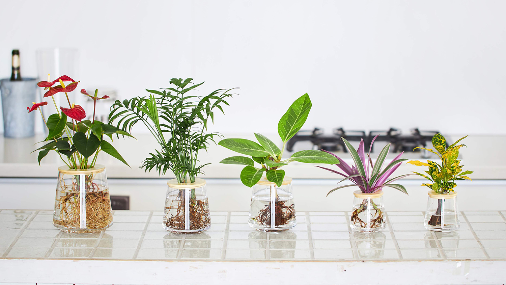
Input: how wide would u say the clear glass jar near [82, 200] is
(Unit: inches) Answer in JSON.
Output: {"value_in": 5.4}
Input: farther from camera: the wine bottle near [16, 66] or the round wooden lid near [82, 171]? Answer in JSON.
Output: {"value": "wine bottle"}
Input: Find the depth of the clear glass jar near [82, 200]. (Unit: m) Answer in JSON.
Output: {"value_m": 1.499}
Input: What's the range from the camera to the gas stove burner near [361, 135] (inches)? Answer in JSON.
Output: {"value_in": 101.4}
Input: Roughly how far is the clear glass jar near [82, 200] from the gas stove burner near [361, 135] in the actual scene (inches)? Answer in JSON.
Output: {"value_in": 52.2}
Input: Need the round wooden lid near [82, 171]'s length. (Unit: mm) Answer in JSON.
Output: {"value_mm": 99}
